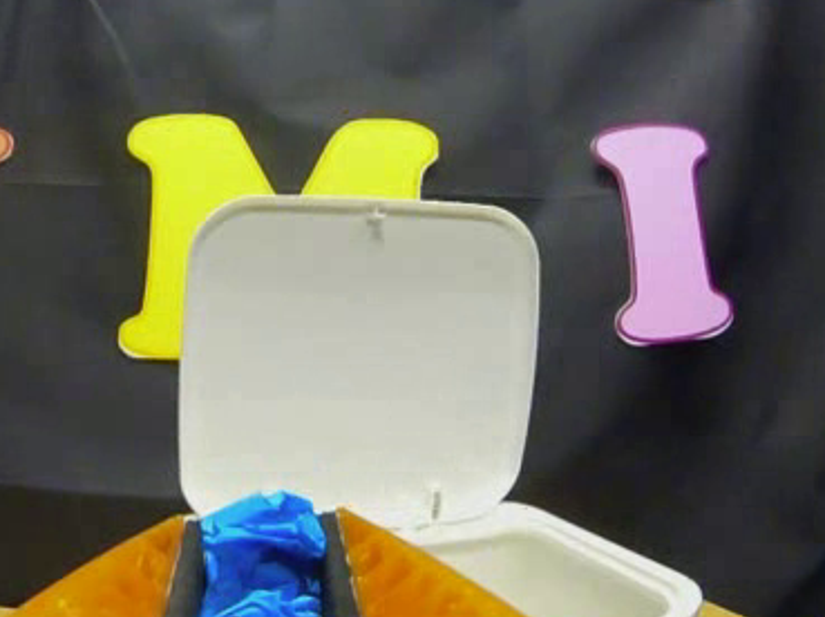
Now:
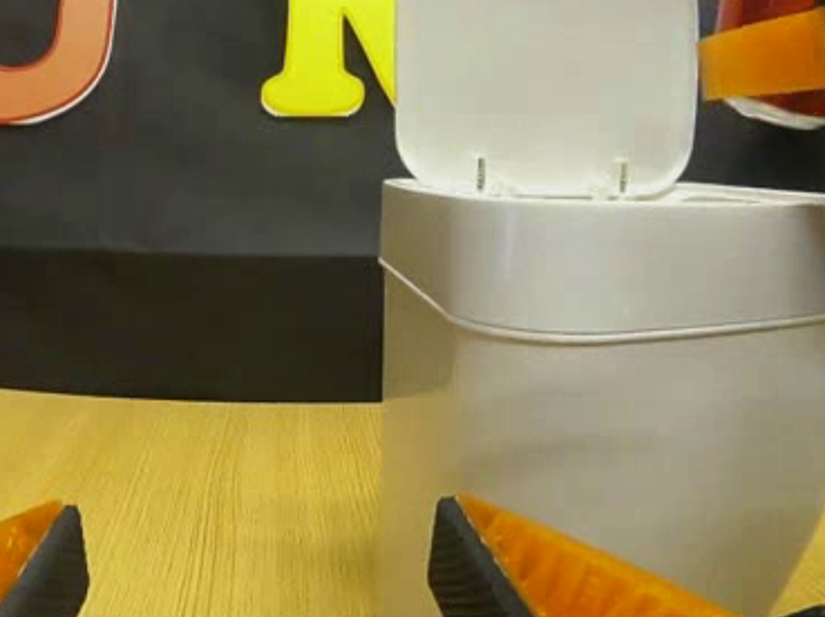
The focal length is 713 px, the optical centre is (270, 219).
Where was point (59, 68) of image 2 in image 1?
out of view
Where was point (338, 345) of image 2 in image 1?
hidden
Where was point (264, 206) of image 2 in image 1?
[115, 443]
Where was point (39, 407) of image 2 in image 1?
out of view
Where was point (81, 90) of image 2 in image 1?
out of view
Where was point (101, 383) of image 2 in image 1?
out of view
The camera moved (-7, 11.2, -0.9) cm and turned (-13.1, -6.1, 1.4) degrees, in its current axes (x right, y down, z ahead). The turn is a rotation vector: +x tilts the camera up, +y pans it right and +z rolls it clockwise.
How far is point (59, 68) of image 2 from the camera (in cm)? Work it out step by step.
Match in image 1: out of view, so can't triangulate
Depth ~ 74.3 cm
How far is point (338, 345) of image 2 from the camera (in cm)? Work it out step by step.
Match in image 1: hidden, so can't triangulate
Depth ~ 73.2 cm
